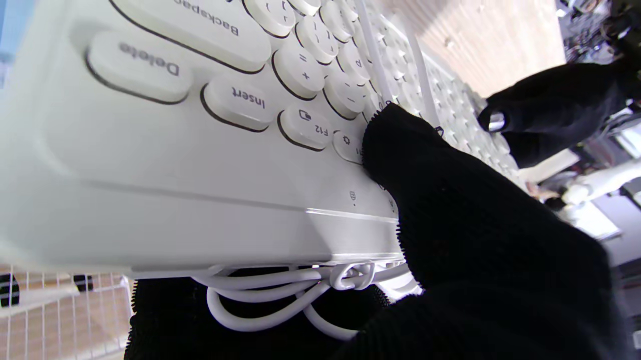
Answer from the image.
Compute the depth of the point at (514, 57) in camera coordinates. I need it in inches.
16
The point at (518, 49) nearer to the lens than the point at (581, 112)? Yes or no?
no
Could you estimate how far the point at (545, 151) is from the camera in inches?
10
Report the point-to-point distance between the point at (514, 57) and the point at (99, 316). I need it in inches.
30
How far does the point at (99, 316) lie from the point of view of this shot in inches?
17
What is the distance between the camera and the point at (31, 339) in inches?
15
